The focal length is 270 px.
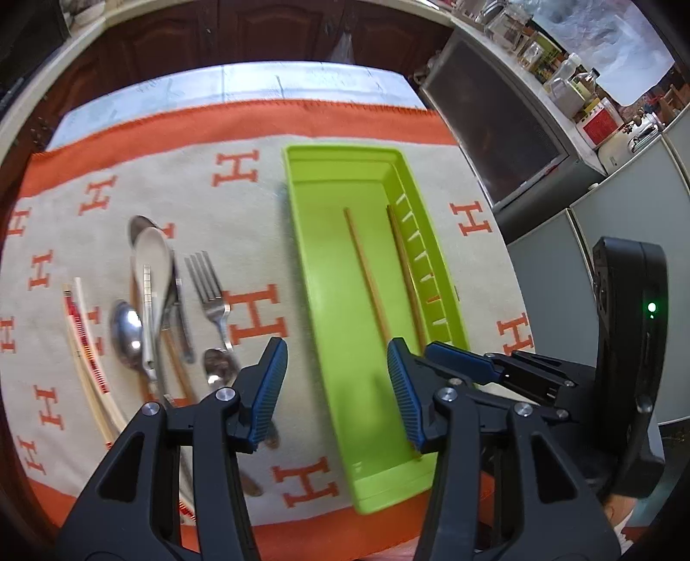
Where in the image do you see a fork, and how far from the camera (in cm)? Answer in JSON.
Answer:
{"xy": [211, 294], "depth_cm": 19.3}

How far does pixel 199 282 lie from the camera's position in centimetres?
19.3

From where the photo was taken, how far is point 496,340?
0.786ft

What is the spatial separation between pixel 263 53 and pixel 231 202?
694 millimetres

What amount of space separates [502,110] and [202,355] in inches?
31.36

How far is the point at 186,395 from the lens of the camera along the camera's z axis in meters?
0.160

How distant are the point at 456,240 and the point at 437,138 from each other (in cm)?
16.3

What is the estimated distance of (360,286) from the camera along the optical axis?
22.3 centimetres

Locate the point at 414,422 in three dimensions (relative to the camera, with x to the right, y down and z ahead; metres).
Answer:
(0.023, 0.046, 0.068)

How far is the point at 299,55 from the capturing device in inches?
24.03

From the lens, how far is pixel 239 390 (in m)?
0.081

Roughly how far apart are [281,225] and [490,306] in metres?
0.229

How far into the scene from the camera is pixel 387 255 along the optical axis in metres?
0.239

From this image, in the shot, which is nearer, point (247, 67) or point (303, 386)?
point (303, 386)

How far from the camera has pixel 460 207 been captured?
0.944 feet

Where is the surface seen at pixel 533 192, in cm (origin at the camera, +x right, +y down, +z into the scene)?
(47.0, -18.9, 49.0)

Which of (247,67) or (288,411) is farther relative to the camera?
(247,67)

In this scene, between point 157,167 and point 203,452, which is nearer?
point 203,452
